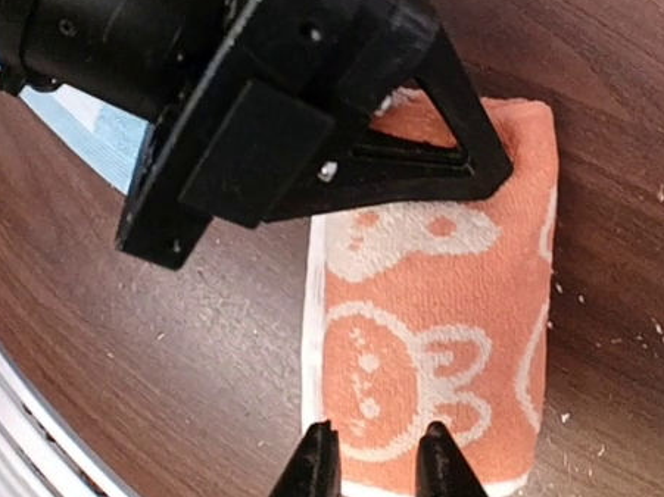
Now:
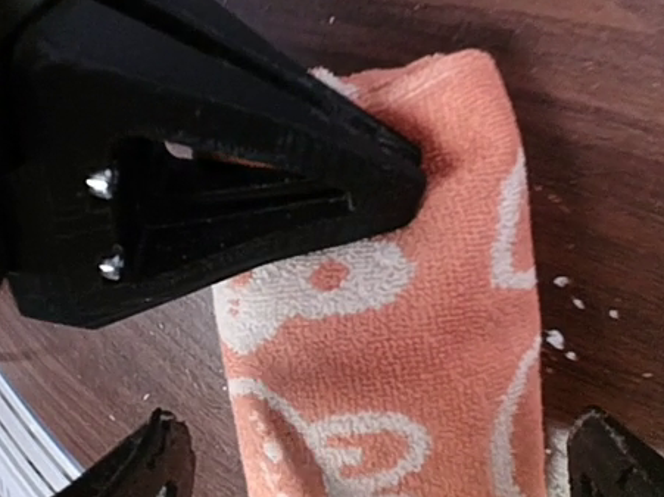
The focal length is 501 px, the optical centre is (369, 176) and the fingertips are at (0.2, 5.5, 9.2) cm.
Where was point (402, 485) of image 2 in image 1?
[472, 385]
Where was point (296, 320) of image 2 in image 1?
[417, 254]
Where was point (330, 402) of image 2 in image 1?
[436, 315]
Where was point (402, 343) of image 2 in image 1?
[490, 279]
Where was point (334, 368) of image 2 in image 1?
[443, 291]
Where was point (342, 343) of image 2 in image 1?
[450, 274]
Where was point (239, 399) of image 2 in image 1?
[340, 321]
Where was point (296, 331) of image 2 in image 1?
[417, 262]
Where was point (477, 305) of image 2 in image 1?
[530, 264]
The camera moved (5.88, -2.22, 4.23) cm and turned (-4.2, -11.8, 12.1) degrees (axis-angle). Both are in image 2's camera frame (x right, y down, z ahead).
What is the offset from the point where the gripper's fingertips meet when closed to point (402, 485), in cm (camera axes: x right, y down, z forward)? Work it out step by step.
Same point in image 1: (472, 385)
Lens distortion: significant, but it mostly cancels in the depth
With the camera's turn undone = (472, 385) rotated by (4.2, 11.8, -12.1) degrees = (622, 319)
Disparity in x = 622 - 402 = 220 px
Pixels from centre = 622 - 369 = 253 px
Depth = (focal length · move right - pixels from centre · move ahead) / disparity = (501 · 5.88 - 253 · 4.23) / 220 = (2945.88 - 1070.19) / 220 = 1875.69 / 220 = 8.5 cm
Right of the camera ≈ 0.7 cm
Down from the camera ≈ 6.1 cm
From the fingertips = (right, down, depth) - fingertips = (0.7, 6.1, 8.5) - (0.2, 5.5, 9.2) = (0.5, 0.6, -0.7) cm
Between the fingers? yes
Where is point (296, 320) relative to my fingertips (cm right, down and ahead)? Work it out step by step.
Same point in image 1: (417, 254)
Lens distortion: small
With the camera's turn undone = (417, 254) rotated by (4.2, 11.8, -12.1) degrees = (535, 196)
Disparity in x = 535 - 296 = 239 px
Pixels from centre = 535 - 369 = 166 px
Depth = (focal length · move right - pixels from centre · move ahead) / disparity = (501 · 5.88 - 166 · 4.23) / 239 = (2945.88 - 702.18) / 239 = 2243.7 / 239 = 9.4 cm
Right of the camera = (x - centre x) · depth / focal length = (296 - 369) · 9.4 / 501 = -1.4 cm
Down from the camera = (y - centre y) · depth / focal length = (320 - 176) · 9.4 / 501 = 2.7 cm
From the fingertips = (right, down, depth) - fingertips = (-1.4, 2.7, 9.4) - (0.2, 5.5, 9.2) = (-1.6, -2.8, 0.2) cm
Between the fingers? no
